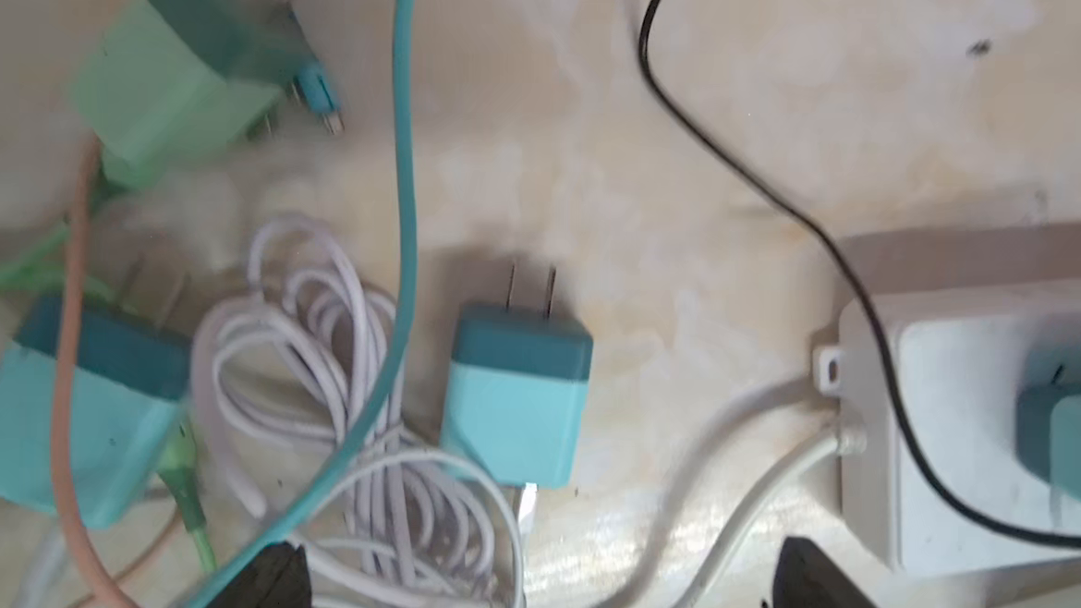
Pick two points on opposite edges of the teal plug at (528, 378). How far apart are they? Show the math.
Actual size ≈ 4.1 cm
Edges: (450, 368), (586, 387)
Size in pixels = sqrt((586 - 450)^2 + (387 - 368)^2) = 137 px
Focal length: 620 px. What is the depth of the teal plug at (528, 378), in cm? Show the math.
Distance from the camera = focal length * actual size / size in pixels = 620 * 4.1 / 137 = 18.6 cm
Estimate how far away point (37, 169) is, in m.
0.186
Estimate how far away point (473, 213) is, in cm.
20.1
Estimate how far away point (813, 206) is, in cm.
21.3
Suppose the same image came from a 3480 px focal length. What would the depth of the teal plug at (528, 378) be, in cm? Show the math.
Distance from the camera = focal length * actual size / size in pixels = 3480 * 4.1 / 137 = 104.1 cm
